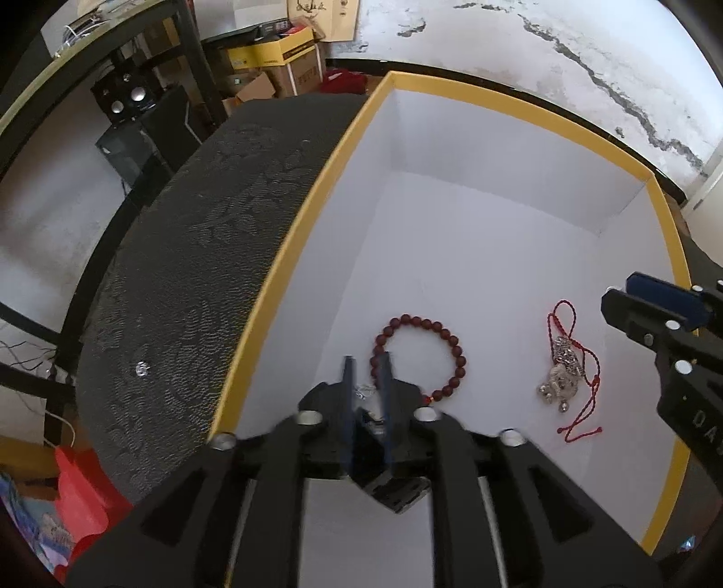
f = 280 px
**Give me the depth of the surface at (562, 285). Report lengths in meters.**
It's roughly 0.195 m from the lens.

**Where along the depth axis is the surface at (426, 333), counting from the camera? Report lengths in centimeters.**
Roughly 18.8 cm.

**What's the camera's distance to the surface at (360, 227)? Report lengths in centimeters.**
19.6 cm from the camera.

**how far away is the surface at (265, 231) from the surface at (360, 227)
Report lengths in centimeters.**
~9.2 cm

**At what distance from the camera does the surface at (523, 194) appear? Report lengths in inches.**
I'd estimate 8.5 in.

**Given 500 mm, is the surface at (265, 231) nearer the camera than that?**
Yep

